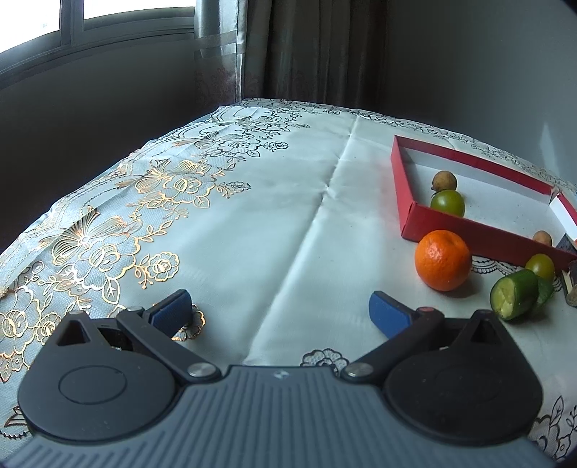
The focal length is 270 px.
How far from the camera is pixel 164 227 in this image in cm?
20.8

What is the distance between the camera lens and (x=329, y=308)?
0.502 ft

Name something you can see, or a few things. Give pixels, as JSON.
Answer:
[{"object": "tray", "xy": [404, 194]}]

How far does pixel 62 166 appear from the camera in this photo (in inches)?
20.66

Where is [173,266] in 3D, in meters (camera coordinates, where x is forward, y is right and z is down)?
(0.173, -0.074, 0.027)

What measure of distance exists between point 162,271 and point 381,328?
14.3 centimetres

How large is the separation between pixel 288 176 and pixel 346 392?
24.9 centimetres

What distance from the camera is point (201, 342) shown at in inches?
5.15

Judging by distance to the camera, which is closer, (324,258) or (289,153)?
(324,258)

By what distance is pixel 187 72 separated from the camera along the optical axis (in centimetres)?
66.7

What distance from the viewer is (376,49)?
3.323 feet

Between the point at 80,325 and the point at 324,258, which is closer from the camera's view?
the point at 80,325

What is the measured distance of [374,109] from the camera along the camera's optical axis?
1211mm

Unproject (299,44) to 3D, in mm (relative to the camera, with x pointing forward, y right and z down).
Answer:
(673, 55, -557)

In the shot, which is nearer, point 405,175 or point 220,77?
point 405,175

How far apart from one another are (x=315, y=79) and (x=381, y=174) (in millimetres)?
654

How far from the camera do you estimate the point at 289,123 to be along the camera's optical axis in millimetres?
454

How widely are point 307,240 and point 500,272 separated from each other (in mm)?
178
